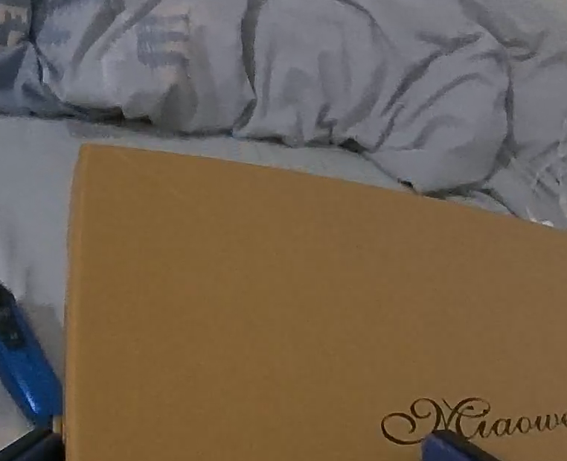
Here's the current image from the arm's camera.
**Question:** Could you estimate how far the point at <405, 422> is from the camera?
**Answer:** 140mm

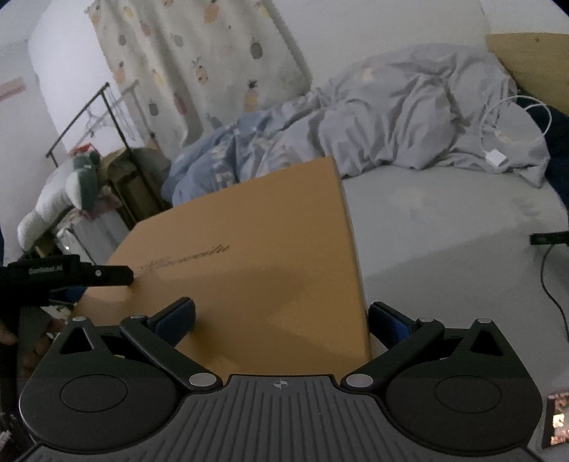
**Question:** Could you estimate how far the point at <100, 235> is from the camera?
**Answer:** 1184mm

